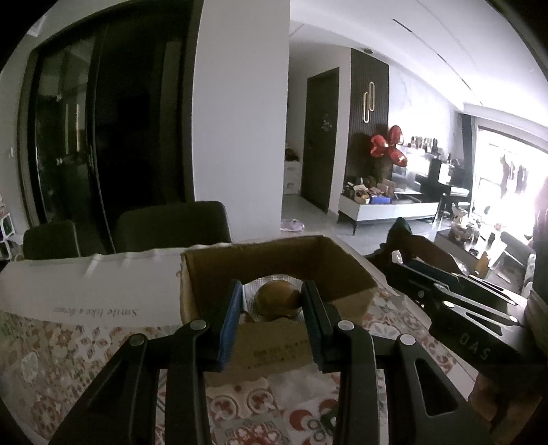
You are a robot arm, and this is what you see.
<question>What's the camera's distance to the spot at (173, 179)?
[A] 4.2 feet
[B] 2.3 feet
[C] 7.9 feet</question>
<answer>[A]</answer>
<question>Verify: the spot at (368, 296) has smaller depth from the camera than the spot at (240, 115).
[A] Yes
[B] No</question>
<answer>[A]</answer>
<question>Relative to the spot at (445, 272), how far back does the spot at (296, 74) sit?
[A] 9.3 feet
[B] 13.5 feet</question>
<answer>[A]</answer>
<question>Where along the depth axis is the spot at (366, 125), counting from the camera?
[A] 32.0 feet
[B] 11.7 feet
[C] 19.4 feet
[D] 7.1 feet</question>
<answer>[D]</answer>
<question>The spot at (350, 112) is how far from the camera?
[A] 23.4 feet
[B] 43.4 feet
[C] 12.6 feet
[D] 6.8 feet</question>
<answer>[D]</answer>
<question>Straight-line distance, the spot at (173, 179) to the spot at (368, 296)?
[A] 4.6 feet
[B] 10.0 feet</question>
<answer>[A]</answer>
